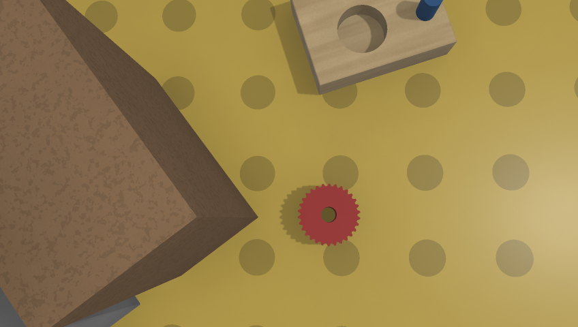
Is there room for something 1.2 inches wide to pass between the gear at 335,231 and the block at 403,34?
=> Yes.
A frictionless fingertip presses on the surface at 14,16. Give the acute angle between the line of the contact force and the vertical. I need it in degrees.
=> 0
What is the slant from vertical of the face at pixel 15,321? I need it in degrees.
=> 10
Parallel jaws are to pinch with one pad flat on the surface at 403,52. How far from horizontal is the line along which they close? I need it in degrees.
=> 90
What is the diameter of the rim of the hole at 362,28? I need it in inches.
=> 1.1
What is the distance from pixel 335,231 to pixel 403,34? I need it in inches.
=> 4.7
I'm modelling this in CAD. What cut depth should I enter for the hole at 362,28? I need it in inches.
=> 0.6
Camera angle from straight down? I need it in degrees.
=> 7
